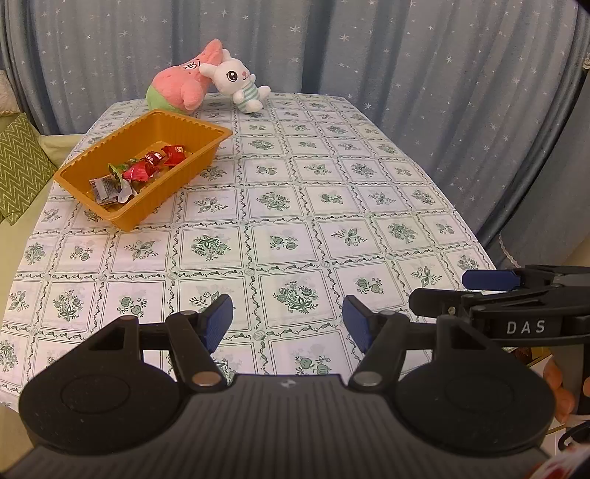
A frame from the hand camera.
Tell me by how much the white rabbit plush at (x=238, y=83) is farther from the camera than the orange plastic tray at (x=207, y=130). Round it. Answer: 5 inches
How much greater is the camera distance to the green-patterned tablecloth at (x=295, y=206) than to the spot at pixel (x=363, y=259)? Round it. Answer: 2 inches
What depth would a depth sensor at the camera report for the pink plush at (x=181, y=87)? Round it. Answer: 21 inches
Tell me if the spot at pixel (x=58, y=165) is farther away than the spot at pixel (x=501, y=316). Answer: yes
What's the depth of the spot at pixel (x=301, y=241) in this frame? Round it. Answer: 15 inches
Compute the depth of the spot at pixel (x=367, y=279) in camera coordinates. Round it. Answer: 14 inches
